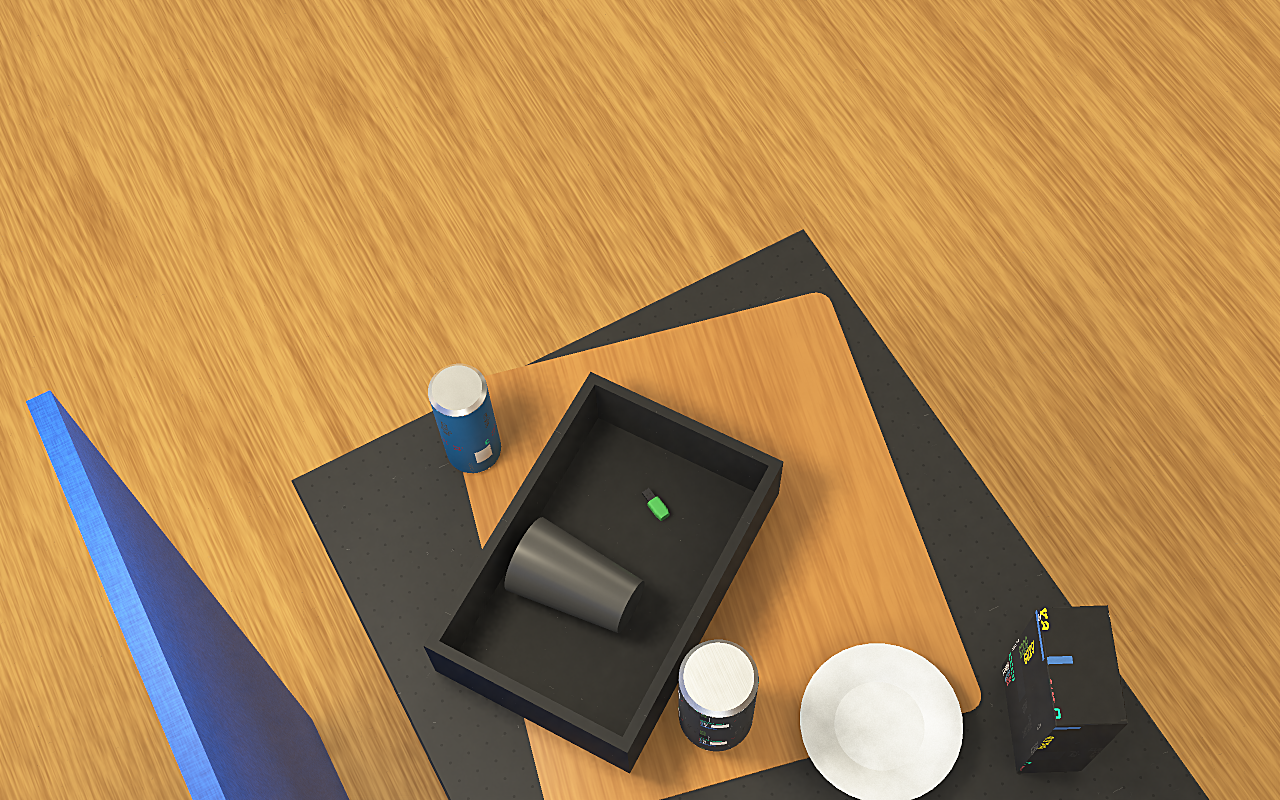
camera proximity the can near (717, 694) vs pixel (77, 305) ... can near (717, 694)
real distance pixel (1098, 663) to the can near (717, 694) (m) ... 0.30
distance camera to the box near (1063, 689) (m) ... 1.24
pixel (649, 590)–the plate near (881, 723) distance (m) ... 0.24
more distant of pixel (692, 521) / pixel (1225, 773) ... pixel (1225, 773)
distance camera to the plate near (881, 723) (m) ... 1.39
